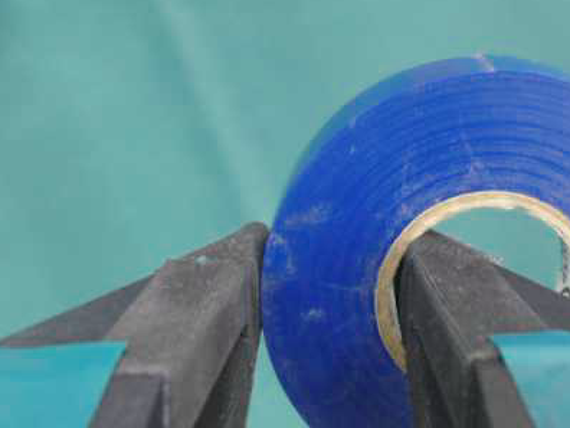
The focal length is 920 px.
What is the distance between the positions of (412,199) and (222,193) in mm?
236

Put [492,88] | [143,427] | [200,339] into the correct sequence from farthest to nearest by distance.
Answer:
[492,88], [200,339], [143,427]

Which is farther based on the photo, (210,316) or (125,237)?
(125,237)

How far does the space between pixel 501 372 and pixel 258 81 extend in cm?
28.2

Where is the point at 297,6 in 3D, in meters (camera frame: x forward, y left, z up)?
(0.356, -0.005, 0.081)

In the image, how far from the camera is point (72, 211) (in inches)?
14.74

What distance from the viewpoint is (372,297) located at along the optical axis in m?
0.142

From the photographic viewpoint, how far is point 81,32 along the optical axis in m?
0.363

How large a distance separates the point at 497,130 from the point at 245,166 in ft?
0.782

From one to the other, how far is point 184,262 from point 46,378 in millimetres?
47

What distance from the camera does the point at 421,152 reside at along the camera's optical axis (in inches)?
5.32

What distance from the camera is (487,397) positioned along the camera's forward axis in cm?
8.5

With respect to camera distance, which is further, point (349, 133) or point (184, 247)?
point (184, 247)

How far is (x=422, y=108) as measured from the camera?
13.3 centimetres

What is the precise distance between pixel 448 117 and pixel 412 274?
2.4cm

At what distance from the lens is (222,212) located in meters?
0.370

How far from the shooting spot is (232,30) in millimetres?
359

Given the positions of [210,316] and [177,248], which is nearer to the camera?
[210,316]

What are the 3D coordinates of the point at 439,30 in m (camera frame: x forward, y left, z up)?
(0.354, -0.060, 0.071)

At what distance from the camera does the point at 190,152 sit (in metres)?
0.367

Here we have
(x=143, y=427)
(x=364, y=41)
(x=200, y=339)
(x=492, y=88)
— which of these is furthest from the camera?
(x=364, y=41)

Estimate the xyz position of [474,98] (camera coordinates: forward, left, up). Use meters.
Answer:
(0.132, -0.027, 0.017)
